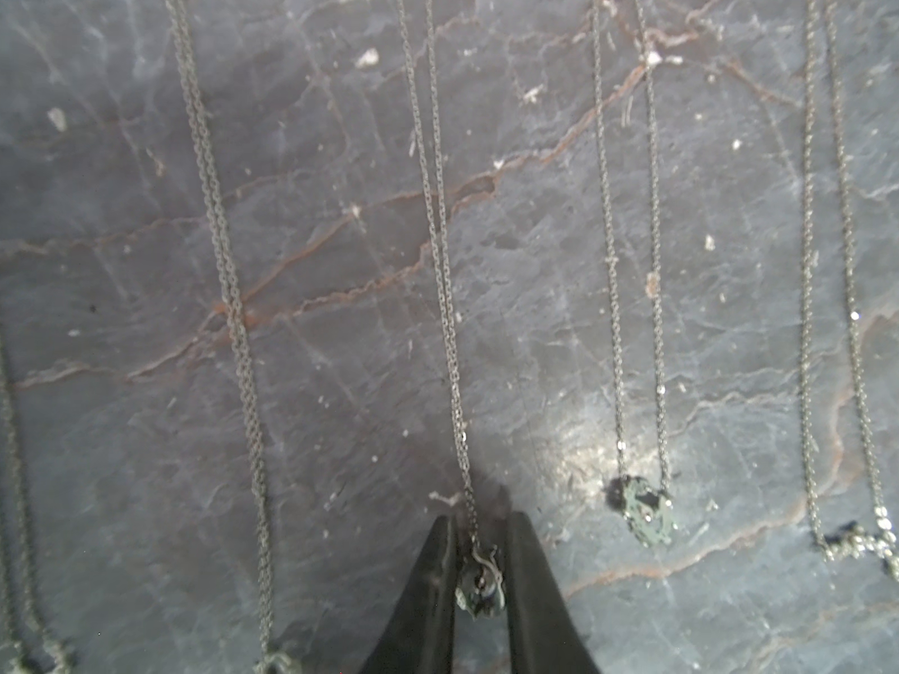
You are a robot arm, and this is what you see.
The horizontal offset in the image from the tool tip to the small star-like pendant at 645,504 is 1.8 in right.
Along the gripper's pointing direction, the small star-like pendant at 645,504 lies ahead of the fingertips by 0.3 in.
